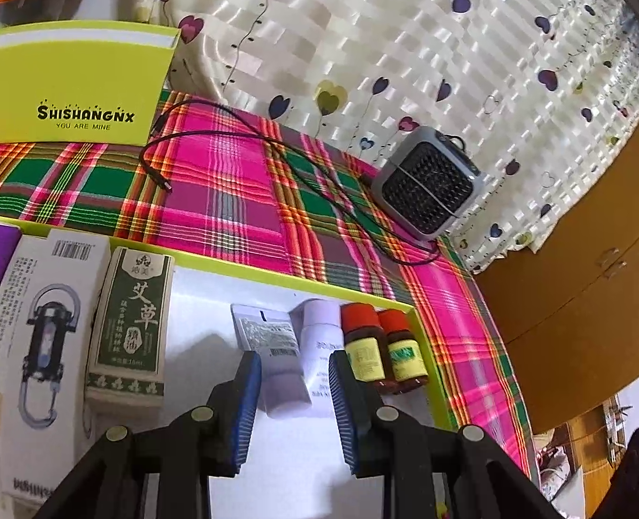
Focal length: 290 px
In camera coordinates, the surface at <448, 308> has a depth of 327 mm.
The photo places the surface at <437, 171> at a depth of 328 mm.
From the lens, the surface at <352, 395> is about 87 mm away.
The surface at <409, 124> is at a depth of 594 mm.
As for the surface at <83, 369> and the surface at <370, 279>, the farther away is the surface at <370, 279>.
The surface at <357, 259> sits 269 mm from the camera.
